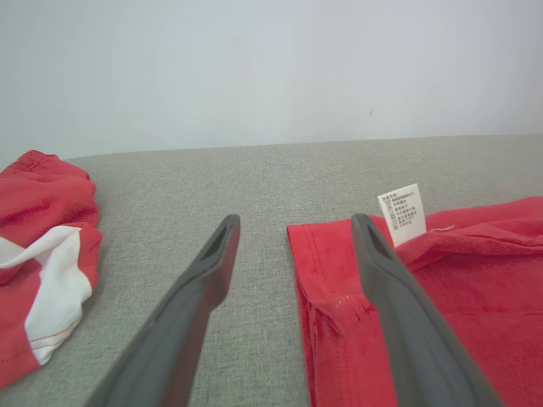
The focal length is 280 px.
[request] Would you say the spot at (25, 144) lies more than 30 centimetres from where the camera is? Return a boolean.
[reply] True
